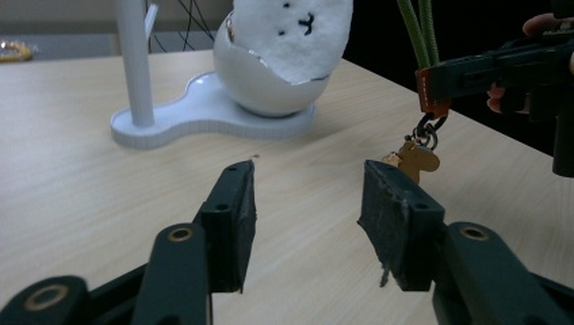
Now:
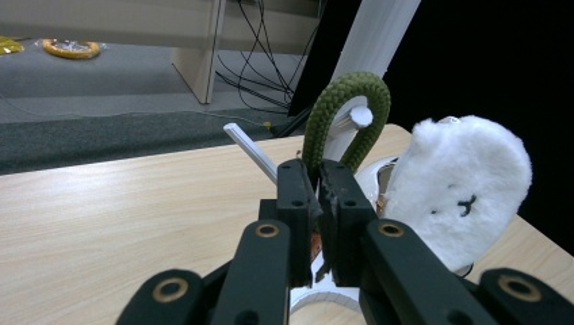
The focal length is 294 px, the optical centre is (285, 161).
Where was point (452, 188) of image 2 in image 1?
[289, 8]
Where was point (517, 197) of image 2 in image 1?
[344, 9]
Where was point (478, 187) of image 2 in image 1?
[311, 5]
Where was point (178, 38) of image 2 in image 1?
[108, 23]
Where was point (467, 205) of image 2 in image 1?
[308, 24]
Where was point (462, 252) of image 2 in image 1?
[312, 66]
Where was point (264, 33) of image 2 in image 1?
[196, 9]
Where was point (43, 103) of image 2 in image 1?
out of view
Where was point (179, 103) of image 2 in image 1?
hidden
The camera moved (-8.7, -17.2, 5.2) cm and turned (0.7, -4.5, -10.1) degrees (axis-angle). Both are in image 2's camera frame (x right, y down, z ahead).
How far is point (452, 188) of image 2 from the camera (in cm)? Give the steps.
Match in image 1: (289, 8)
Lens distortion: small
Without the rotation = (289, 8) rotated by (-0.7, 4.5, 10.1) degrees = (339, 16)
Parallax in y = 16 - 188 = -172 px
Pixels from centre = 16 - 161 = -145 px
Depth = (focal length · move down - pixels from centre · move ahead) / parallax = (294 · (-17.2) - (-145) · 5.2) / (-172) = (-5056.8 - (-754)) / (-172) = -4302.8 / (-172) = 25.0 cm
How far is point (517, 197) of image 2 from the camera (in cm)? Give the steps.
Match in image 1: (344, 9)
Lens distortion: small
Without the rotation = (344, 9) rotated by (-0.7, 4.5, 10.1) degrees = (394, 25)
Parallax in y = 25 - 197 = -172 px
Pixels from centre = 25 - 161 = -136 px
Depth = (focal length · move down - pixels from centre · move ahead) / parallax = (294 · (-17.2) - (-136) · 5.2) / (-172) = (-5056.8 - (-707.2)) / (-172) = -4349.6 / (-172) = 25.3 cm
